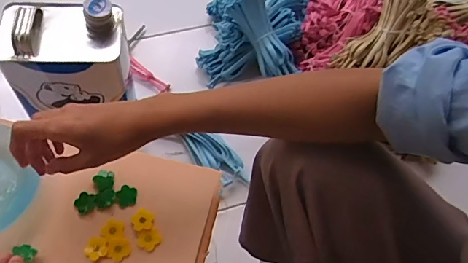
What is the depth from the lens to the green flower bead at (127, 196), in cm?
46.1
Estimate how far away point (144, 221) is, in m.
0.445
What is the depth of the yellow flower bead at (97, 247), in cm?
43.0
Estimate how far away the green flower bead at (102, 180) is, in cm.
46.7
